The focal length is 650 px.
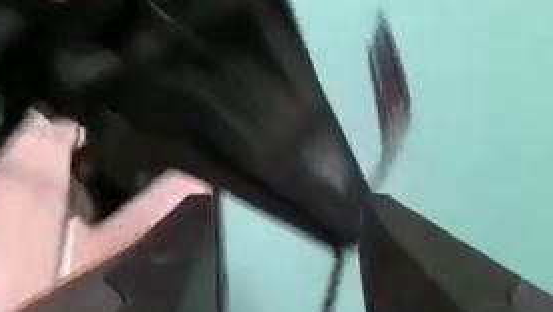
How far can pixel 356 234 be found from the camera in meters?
0.190

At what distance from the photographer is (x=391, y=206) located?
99mm

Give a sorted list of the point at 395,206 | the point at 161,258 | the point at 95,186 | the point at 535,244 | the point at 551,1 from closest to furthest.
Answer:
the point at 161,258 < the point at 395,206 < the point at 95,186 < the point at 535,244 < the point at 551,1

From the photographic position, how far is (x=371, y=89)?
1.189 feet

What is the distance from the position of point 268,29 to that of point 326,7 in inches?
9.74

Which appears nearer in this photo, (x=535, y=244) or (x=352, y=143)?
(x=535, y=244)

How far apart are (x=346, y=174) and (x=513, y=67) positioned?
0.484 ft

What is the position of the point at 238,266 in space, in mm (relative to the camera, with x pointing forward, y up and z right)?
(380, -63, -23)

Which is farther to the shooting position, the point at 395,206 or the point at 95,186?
the point at 95,186

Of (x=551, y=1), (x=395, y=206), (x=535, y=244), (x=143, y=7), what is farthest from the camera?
(x=551, y=1)

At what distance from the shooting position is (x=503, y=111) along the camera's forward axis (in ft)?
0.976

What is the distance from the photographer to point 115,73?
7.34 inches

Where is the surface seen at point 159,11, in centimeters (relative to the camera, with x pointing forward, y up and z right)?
(17.5, 4.0, -3.2)

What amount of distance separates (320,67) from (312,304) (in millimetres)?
148

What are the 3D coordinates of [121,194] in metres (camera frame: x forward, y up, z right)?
(0.241, -0.014, -0.058)

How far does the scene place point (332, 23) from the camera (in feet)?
1.356

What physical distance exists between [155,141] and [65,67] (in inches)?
1.40

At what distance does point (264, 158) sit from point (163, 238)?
0.100m

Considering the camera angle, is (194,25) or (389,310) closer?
(389,310)

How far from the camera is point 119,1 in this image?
17.4 centimetres

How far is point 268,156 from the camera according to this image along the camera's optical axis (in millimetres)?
184

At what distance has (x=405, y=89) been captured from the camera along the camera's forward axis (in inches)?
13.56

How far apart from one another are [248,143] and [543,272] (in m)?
0.140
